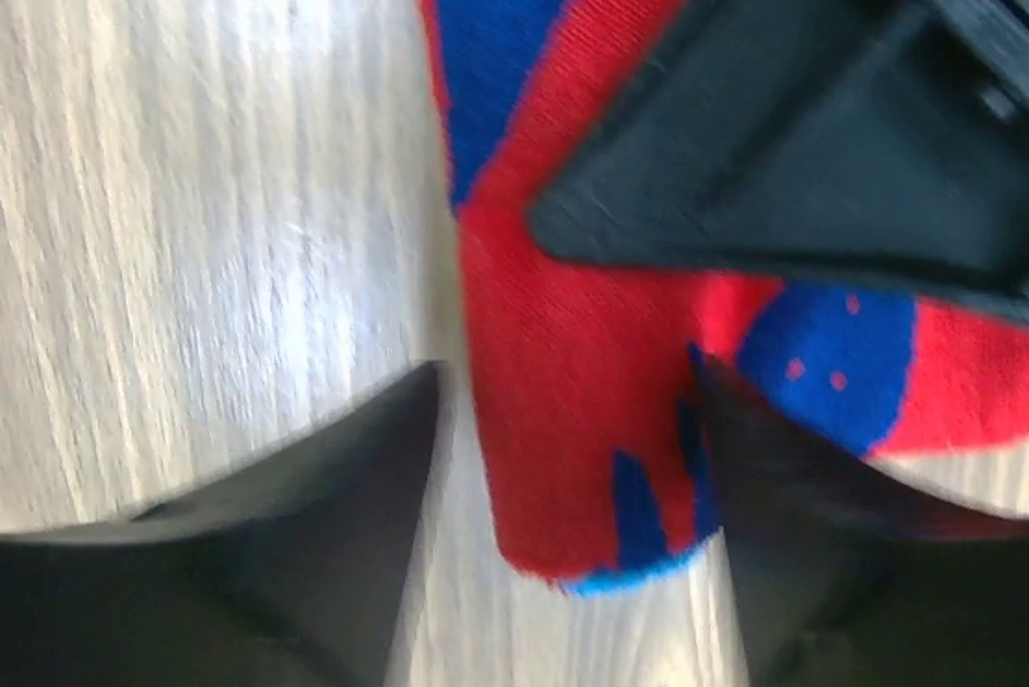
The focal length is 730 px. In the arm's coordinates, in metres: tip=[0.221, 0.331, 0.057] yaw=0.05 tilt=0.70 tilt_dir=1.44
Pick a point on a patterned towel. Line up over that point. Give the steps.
Patterned towel: at (574, 328)
Going straight down, the gripper lands at: (569, 372)
Gap right in the picture ≈ 0.001 m
Gap up in the picture ≈ 0.009 m
Picture right, in the arm's axes = (cos(yaw), sin(yaw)) = (cos(0.05), sin(0.05)) = (0.999, 0.050)
Picture up, in the arm's axes = (-sin(yaw), cos(yaw)) = (-0.050, 0.999)
Move = gap right × picture right + gap up × picture up = 0.001 × (0.999, 0.050) + 0.009 × (-0.050, 0.999) = (0.001, 0.009) m
Target = tip + move = (0.221, 0.331) + (0.001, 0.009) = (0.222, 0.340) m
Length of the move = √(0.001² + 0.009²) = 0.009 m
Lined up to begin with (within 0.02 m)? 0.009 < 0.02, so yes
